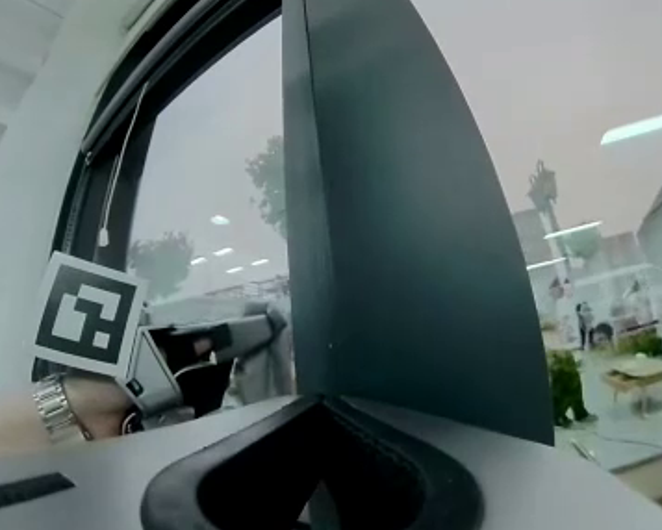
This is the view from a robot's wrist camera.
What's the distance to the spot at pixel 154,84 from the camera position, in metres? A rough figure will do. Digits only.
0.50

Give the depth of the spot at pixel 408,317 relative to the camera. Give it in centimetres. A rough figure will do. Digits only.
11

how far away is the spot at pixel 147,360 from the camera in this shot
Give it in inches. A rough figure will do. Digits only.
6

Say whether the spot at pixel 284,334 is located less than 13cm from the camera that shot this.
No.

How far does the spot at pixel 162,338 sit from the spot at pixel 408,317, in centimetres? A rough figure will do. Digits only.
17

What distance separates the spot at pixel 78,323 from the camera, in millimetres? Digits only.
134

